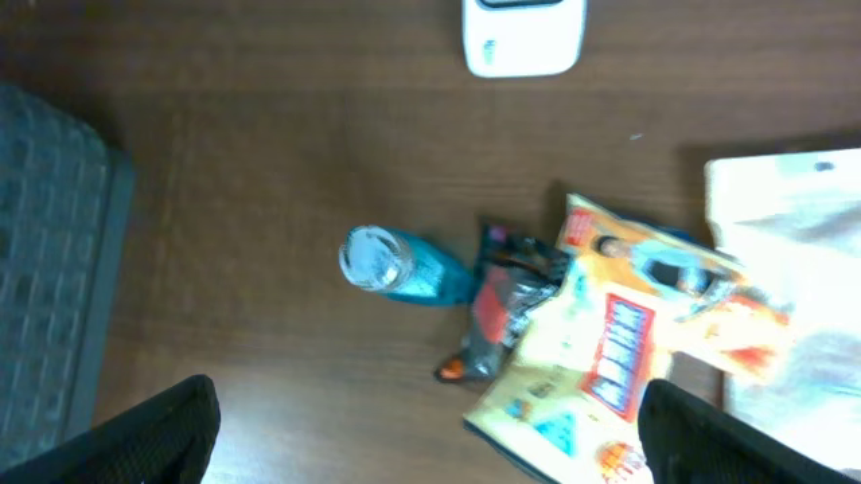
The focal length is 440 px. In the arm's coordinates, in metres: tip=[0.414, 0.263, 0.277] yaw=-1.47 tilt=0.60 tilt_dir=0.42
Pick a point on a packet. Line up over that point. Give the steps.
Packet: at (521, 266)
Where the gripper would land: (496, 328)
Gap right in the image ~ 0.020 m
Gap up in the image ~ 0.050 m
Image right, in the arm's axes = (cos(yaw), sin(yaw)) = (cos(-1.47), sin(-1.47)) = (0.101, -0.995)
Image up, in the arm's axes = (-sin(yaw), cos(yaw)) = (0.995, 0.101)
Move = gap right * image right + gap up * image up = 0.020 * (0.101, -0.995) + 0.050 * (0.995, 0.101) = (0.052, -0.015) m
New position = tip + move = (0.414, 0.263) + (0.052, -0.015) = (0.466, 0.248) m
Distance to move = sqrt(0.052**2 + (-0.015)**2) = 0.054 m
Lined up to begin with (within 0.02 m)? 0.054 >= 0.02, so no
